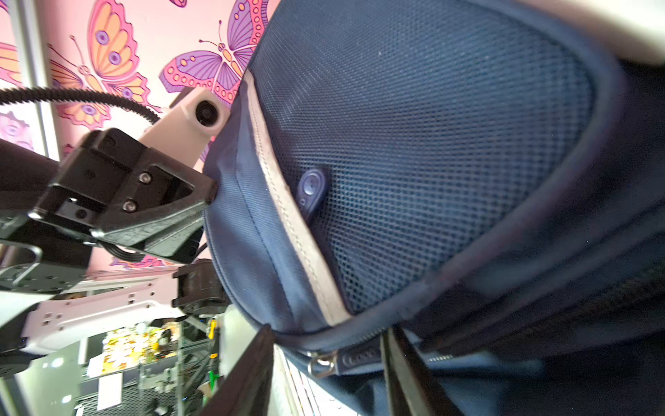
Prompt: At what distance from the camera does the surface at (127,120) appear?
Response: 0.525 metres

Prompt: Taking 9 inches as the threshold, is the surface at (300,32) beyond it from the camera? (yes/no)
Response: No

